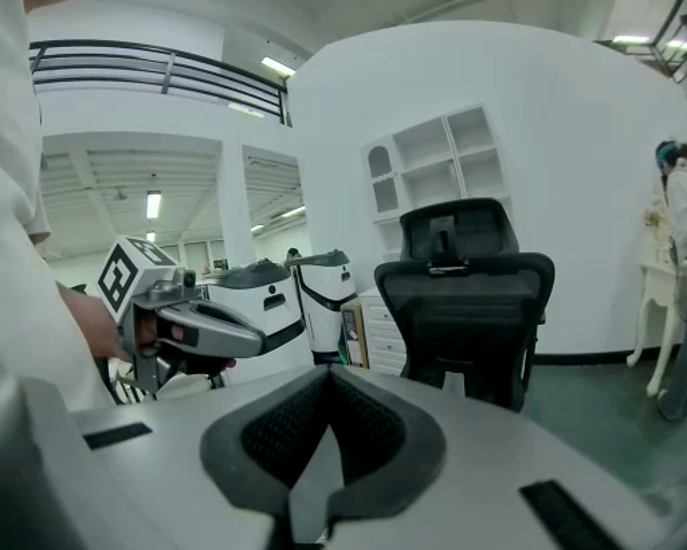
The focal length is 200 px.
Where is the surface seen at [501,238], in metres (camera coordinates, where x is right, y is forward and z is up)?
(0.412, 0.452, 0.093)

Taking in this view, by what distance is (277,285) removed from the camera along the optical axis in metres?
1.207

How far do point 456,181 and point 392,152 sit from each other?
0.539 metres

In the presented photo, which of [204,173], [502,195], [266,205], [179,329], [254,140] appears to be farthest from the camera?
[266,205]

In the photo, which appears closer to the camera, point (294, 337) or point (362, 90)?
point (294, 337)

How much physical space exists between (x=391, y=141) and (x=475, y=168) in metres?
0.660

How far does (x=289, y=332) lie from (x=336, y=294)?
571mm

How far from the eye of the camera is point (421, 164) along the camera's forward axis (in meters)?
1.290

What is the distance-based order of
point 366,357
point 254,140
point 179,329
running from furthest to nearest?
1. point 254,140
2. point 366,357
3. point 179,329

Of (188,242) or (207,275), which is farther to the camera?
(188,242)

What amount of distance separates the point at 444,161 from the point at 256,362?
1.749m

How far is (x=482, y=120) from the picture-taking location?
1.039 meters

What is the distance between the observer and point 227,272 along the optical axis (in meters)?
1.094

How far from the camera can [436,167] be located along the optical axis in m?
1.275

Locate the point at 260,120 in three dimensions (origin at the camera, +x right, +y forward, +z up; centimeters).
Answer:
(-95.8, 191.3, 183.1)

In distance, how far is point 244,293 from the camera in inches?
41.30

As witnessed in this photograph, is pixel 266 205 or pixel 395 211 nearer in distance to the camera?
pixel 395 211

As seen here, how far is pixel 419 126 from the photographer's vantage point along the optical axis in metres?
1.229

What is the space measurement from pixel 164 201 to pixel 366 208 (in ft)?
12.062

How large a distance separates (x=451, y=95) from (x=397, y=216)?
101.2 centimetres

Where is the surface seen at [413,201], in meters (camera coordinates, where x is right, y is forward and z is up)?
(0.558, 1.500, 0.572)

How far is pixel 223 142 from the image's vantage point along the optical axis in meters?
1.600

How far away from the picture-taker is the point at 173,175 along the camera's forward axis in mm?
2175
